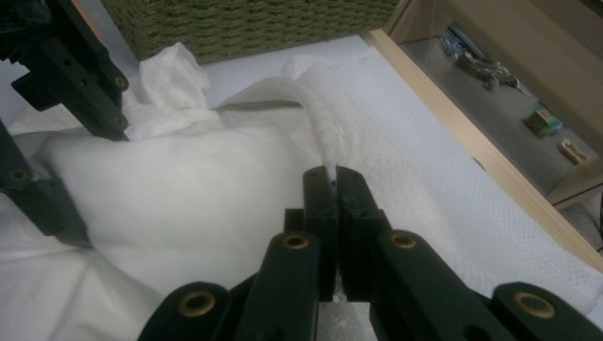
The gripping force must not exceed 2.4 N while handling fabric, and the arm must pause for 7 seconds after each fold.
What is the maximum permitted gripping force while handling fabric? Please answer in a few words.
2.4 N
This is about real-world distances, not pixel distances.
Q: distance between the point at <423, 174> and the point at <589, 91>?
Approximately 1.323 meters
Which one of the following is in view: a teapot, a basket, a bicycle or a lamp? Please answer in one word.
Basket
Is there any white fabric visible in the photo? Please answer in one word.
Yes
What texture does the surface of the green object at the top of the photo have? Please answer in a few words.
A woven texture
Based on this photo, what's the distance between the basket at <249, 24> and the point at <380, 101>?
Approximately 0.181 meters
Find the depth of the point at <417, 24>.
Approximately 1.790 meters
